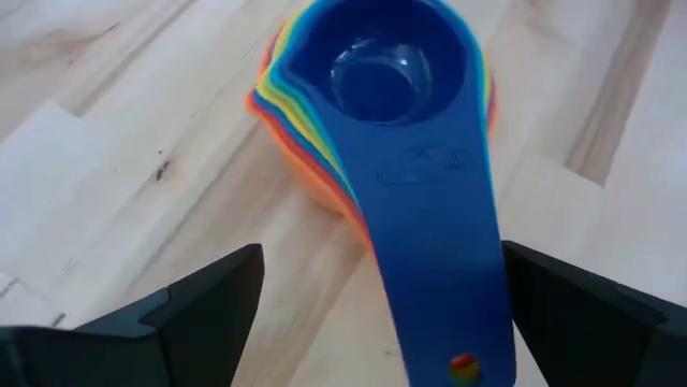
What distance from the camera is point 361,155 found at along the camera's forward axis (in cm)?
9.5

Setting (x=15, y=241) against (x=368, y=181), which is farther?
(x=15, y=241)

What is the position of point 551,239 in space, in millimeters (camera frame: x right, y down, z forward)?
(92, 18, 155)

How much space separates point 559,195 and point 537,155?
21mm

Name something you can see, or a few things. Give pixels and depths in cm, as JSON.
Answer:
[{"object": "long blue handle", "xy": [436, 247], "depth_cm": 9.2}]

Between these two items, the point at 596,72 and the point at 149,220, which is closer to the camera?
the point at 149,220

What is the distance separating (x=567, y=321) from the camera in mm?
76

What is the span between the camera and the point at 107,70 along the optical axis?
172mm

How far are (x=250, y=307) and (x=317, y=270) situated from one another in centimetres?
5.4

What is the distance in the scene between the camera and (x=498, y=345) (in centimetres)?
9.3

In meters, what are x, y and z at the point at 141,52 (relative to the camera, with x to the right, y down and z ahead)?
(-0.105, -0.075, 0.177)

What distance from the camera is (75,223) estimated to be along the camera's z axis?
14.8cm

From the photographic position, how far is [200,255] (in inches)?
5.75

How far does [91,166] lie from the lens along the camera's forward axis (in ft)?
0.513

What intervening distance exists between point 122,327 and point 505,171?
0.520ft

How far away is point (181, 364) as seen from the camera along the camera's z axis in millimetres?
64

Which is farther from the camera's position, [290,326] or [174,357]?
[290,326]

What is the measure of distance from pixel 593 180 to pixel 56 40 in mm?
276
